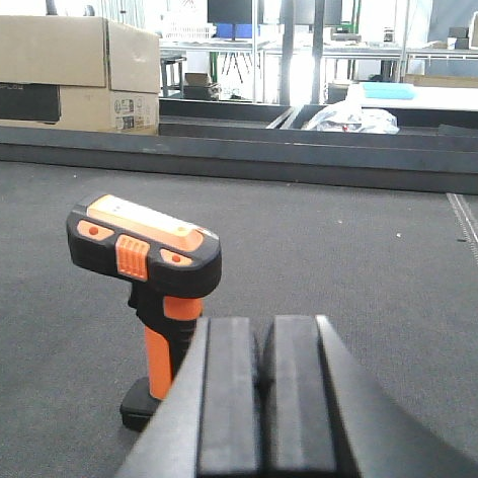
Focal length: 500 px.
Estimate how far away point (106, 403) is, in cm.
43.1
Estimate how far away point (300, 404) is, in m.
0.089
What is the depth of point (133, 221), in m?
0.350
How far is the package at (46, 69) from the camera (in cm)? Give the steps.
Real size ≈ 21.7 cm
Edges: (44, 126), (49, 16)
Size in pixels = √((49 - 44)² + (126 - 16)²) = 110 px
Distance from the camera = focal length · real size / size in pixels = 500 · 21.7 / 110 = 98.6 cm
